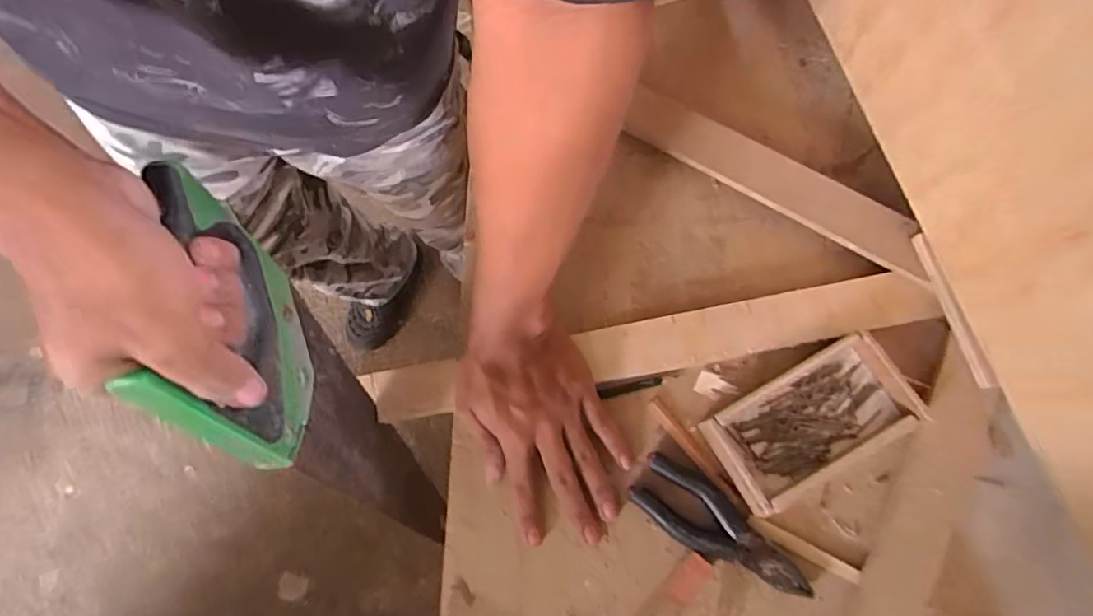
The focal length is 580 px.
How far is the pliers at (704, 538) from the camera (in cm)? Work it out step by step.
Edge pixels: (649, 454), (811, 596)
Real size parallel to the image plane ≈ 16.4 cm
Size in the image = sqrt((811 - 649)^2 + (596 - 454)^2) = 215 px
Distance = focal length * real size / size in the image = 580 * 16.4 / 215 = 44.2 cm
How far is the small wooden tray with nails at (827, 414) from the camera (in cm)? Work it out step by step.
Edge pixels: (729, 475), (898, 369)
Real size parallel to the image plane ≈ 15.2 cm
Size in the image = sqrt((898 - 729)^2 + (475 - 369)^2) = 199 px
Distance = focal length * real size / size in the image = 580 * 15.2 / 199 = 44.3 cm
